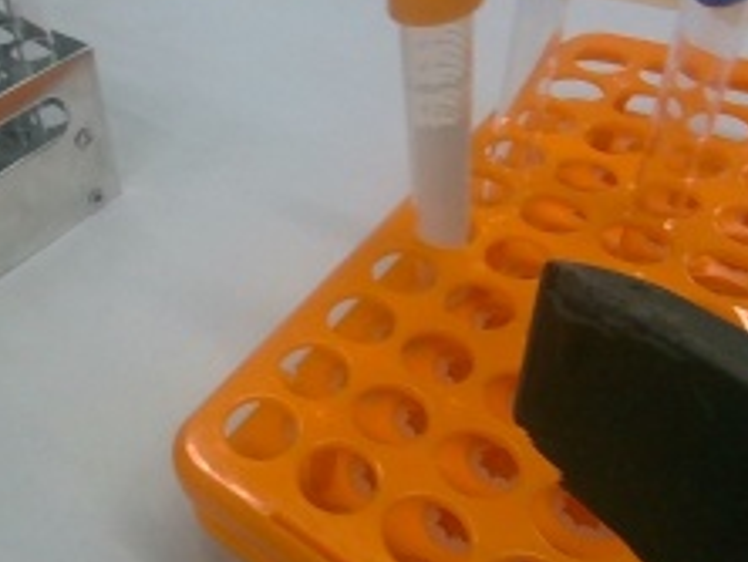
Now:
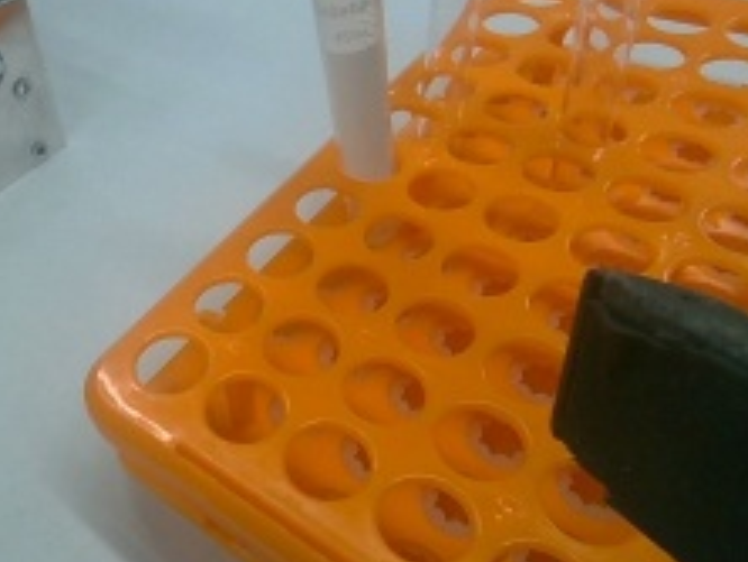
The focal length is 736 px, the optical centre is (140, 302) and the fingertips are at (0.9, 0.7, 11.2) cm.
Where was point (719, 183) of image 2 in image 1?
out of view
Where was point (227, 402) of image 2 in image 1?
[310, 466]
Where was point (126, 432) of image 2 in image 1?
[219, 497]
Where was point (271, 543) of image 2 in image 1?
out of view
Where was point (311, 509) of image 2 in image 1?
out of view
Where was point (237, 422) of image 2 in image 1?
[316, 485]
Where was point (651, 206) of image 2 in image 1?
[725, 278]
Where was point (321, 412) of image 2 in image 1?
[417, 484]
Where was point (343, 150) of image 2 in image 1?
[419, 216]
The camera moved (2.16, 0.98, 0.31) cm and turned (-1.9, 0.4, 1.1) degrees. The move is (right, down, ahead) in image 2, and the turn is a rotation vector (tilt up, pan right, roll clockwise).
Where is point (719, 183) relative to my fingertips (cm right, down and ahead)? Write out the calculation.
In image 1: out of view, so can't triangulate
Estimated depth ≈ 18.7 cm
Right of the camera ≈ 14.9 cm
Down from the camera ≈ -3.1 cm
From the fingertips = (right, down, depth) − fingertips = (14.9, -3.1, 18.7) − (0.9, 0.7, 11.2) = (14.0, -3.8, 7.5) cm
Between the fingers? no
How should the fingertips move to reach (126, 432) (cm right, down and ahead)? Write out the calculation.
In image 1: (219, 497)
Lens distortion: small
Corrected for the turn = (219, 497) rotated by (1.9, -0.4, -1.1) degrees = (217, 469)
Shift in x = 217 − 126 = 91 px
Pixels from centre = 217 − 140 = 77 px
Depth = (focal length × move right − pixels from centre × move ahead) ÷ shift = (736 × 2.16 − 77 × 0.31) ÷ 91 = (1589.76 − 23.87) ÷ 91 = 1565.89 ÷ 91 = 17.2 cm
Right of the camera = (x − centre x) × depth ÷ focal length = (126 − 140) × 17.2 ÷ 736 = -0.3 cm
Down from the camera = (y − centre y) × depth ÷ focal length = (432 − 302) × 17.2 ÷ 736 = 3.0 cm
From the fingertips = (right, down, depth) − fingertips = (-0.3, 3.0, 17.2) − (0.9, 0.7, 11.2) = (-1.2, 2.3, 6.0) cm
Between the fingers? no
